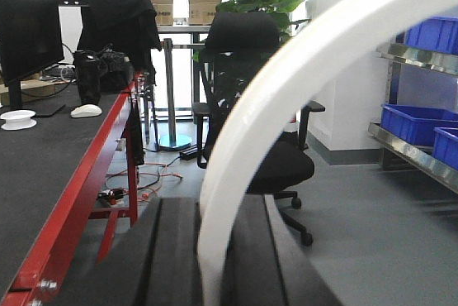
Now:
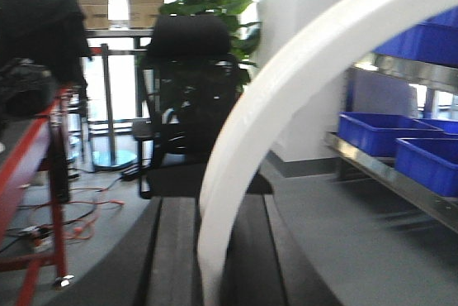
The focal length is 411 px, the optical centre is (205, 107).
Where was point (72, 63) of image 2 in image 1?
[144, 52]
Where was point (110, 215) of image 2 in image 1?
[172, 186]
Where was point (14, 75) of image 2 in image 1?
[104, 58]
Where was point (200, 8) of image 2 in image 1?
[253, 7]
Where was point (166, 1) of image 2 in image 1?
[223, 0]
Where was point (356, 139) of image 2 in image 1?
[397, 129]
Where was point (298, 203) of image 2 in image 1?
[340, 186]
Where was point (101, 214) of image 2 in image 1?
[164, 184]
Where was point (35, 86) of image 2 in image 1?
[121, 68]
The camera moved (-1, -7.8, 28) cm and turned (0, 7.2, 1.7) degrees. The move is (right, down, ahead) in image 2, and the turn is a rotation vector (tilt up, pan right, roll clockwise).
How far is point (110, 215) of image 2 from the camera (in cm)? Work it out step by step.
Same point in image 1: (172, 186)
Lens distortion: small
Without the rotation = (172, 186) rotated by (0, -7.2, -1.7) degrees = (122, 189)
Disparity in y = 189 − 215 = -26 px
Pixels from centre = 189 − 107 = 82 px
Depth = (focal length × move down − pixels from centre × move ahead) / disparity = (411 × (-7.8) − 82 × 28) / (-26) = (-3205.8 − 2296) / (-26) = -5501.8 / (-26) = 211.6 cm
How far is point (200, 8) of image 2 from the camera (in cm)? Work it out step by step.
Same point in image 1: (253, 7)
Lens distortion: small
Without the rotation = (253, 7) rotated by (0, -7.2, -1.7) degrees = (198, 7)
Disparity in x = 198 − 200 = -2 px, too small to triangulate
Depth by eye ≈ 261.7 cm
